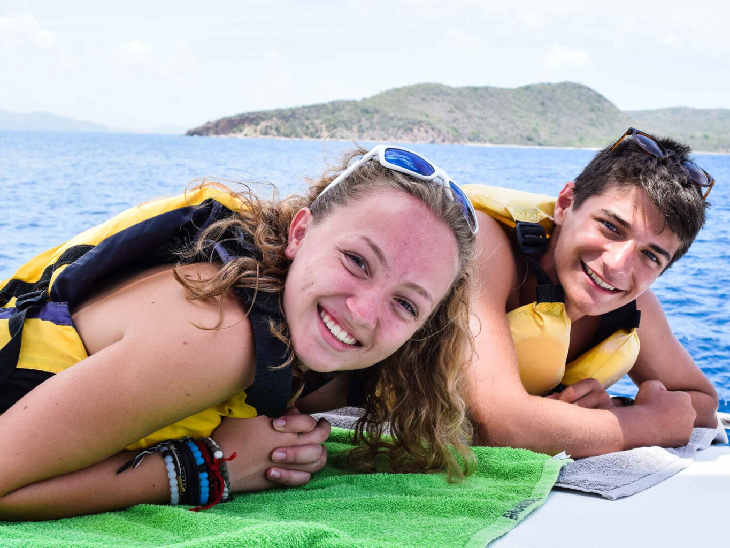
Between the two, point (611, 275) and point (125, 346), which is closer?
point (125, 346)

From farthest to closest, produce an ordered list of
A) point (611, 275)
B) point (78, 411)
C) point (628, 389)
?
point (628, 389), point (611, 275), point (78, 411)

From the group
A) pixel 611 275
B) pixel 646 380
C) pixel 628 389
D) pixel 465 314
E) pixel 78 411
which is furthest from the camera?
pixel 628 389

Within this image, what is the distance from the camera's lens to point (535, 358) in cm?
285

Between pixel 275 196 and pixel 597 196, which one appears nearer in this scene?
pixel 275 196

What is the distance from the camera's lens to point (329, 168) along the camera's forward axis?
2.28m

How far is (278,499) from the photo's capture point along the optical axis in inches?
79.8

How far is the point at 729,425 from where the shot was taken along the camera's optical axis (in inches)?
133

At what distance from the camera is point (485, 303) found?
2.68 m

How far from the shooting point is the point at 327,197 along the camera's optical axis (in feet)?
6.72

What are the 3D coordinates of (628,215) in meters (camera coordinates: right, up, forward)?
(1.03, 0.23, 2.70)

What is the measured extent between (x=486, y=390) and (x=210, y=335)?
1.20 meters

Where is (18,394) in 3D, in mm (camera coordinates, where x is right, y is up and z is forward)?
(-850, -297, 1749)

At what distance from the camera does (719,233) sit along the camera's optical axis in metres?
19.3

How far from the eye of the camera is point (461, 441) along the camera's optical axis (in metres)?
2.30

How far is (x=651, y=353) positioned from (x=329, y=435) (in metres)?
1.69

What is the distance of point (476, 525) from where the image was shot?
1.85m

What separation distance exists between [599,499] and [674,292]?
1033 centimetres

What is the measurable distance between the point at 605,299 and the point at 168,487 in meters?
1.78

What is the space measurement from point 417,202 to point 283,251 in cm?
41

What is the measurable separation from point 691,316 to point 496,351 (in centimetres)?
849

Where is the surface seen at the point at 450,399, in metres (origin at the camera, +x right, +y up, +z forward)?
(0.28, -0.41, 2.29)

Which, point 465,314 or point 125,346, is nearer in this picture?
point 125,346
